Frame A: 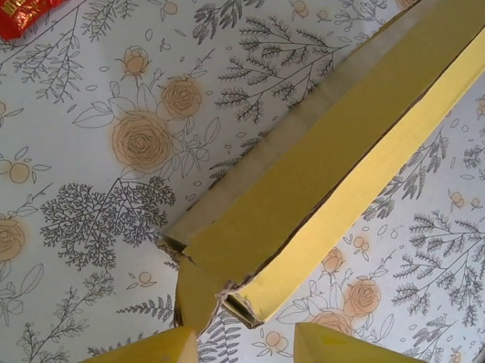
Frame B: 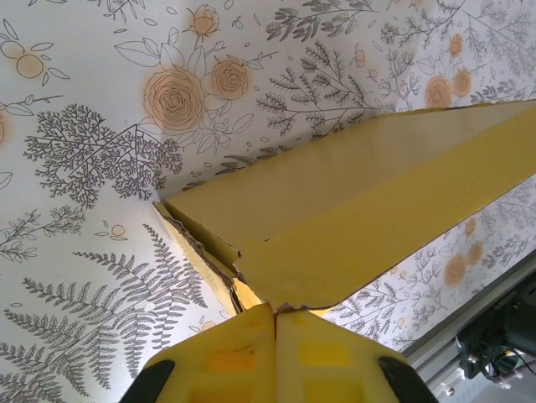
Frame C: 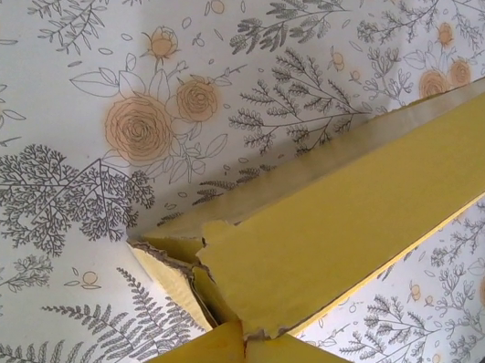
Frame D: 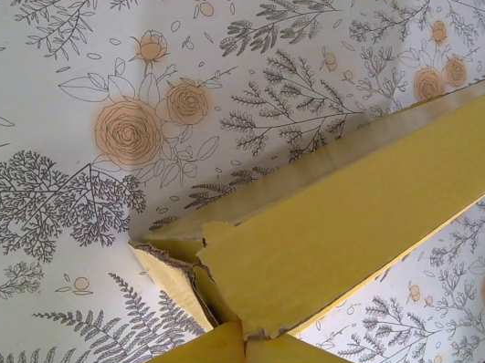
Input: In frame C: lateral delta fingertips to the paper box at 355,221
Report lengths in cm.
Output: Right 3.1 cm
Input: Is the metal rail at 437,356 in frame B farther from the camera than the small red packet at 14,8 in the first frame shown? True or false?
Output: True
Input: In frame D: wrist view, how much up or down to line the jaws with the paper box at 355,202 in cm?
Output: Up 2.7 cm
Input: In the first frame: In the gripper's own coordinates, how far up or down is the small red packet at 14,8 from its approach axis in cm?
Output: Up 9.0 cm
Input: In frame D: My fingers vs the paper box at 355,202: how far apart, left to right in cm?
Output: Right 3.3 cm
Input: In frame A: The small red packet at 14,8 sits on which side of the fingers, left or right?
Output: Left
